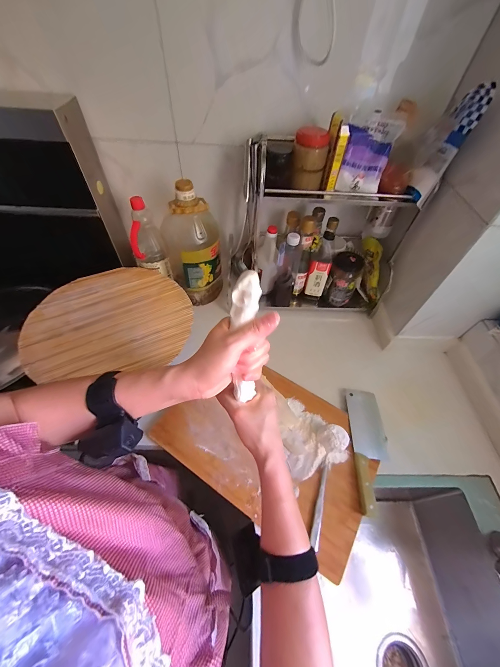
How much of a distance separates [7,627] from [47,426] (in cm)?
20.2

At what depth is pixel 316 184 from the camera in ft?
2.026

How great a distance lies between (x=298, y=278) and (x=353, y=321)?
264 millimetres

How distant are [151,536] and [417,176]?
803 millimetres

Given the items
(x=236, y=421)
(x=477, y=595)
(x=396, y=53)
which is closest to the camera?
(x=236, y=421)

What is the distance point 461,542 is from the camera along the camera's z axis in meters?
0.616

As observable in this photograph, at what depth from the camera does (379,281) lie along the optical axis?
2.587 ft

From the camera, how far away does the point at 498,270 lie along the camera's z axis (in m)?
0.565

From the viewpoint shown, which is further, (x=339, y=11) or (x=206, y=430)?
(x=339, y=11)

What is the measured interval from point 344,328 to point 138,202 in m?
0.746

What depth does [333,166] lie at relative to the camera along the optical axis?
57.6cm

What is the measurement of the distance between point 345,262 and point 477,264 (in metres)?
0.293

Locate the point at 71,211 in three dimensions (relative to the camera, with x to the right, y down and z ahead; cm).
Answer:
(-45.4, -30.9, 66.6)

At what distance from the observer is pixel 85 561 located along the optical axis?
0.193 metres

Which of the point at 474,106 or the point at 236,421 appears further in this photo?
the point at 474,106

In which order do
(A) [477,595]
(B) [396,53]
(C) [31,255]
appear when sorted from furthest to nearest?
1. (B) [396,53]
2. (C) [31,255]
3. (A) [477,595]

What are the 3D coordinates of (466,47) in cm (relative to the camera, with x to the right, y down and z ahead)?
(42.9, -56.6, 51.8)

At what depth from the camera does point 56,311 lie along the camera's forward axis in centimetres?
65.8

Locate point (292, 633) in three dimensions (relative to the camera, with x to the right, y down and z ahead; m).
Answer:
(0.041, 0.288, 0.252)

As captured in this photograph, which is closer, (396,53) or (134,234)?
(134,234)

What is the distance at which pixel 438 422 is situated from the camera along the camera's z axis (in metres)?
0.714

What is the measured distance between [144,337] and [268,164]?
0.487 metres

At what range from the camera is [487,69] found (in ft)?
1.694
